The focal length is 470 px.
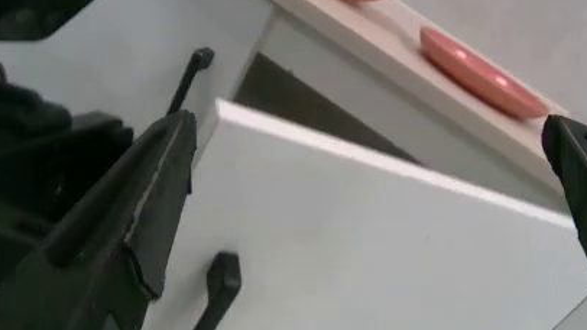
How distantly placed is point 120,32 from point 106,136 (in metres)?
0.284

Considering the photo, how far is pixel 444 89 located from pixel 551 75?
0.613 m

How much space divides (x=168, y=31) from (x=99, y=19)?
3.32 inches

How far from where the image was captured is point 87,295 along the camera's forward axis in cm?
7.3

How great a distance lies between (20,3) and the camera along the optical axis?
0.636ft

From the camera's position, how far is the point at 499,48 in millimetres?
898

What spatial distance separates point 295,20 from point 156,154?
346 millimetres

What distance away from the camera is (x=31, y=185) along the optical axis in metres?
0.220

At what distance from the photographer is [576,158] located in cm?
10.1

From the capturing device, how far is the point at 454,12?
90.9 centimetres

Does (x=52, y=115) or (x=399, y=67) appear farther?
(x=399, y=67)

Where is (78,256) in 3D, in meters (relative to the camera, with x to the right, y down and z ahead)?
(-0.035, 0.015, 0.081)

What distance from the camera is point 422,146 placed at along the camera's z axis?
1.380 feet

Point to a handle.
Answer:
[219, 293]

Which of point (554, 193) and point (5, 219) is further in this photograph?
point (554, 193)

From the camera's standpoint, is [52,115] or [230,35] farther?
[230,35]

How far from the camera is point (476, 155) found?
40.4 centimetres

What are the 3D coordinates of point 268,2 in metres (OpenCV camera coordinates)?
(-0.022, -0.149, 0.427)
